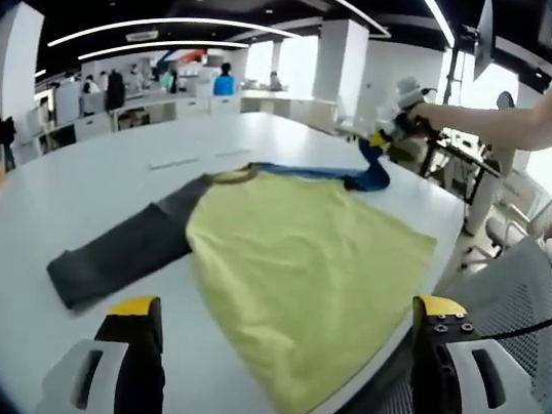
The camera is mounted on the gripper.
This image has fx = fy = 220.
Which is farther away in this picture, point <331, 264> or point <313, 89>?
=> Point <313, 89>
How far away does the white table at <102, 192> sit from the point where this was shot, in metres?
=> 0.368m
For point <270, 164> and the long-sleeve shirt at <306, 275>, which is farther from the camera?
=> Point <270, 164>
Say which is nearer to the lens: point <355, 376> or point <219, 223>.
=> Point <355, 376>
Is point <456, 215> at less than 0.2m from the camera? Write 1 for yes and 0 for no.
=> 0
